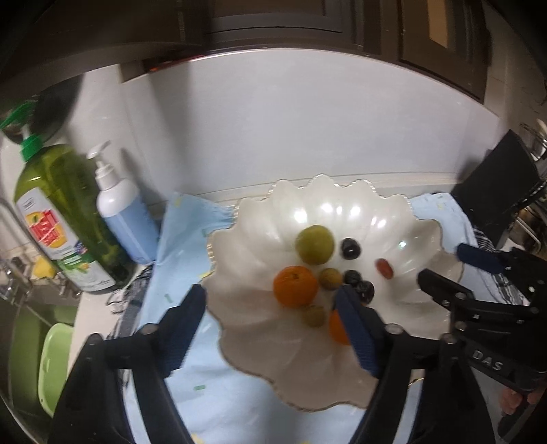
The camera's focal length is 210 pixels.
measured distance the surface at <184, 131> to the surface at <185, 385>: 11.2 inches
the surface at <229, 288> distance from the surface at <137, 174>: 8.0 inches
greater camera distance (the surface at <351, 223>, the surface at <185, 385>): the surface at <351, 223>
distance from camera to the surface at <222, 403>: 5.8 inches
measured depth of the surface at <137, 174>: 9.6 inches
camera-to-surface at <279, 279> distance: 8.2 inches
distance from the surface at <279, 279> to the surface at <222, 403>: 5.6 inches
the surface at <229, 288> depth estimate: 8.0 inches
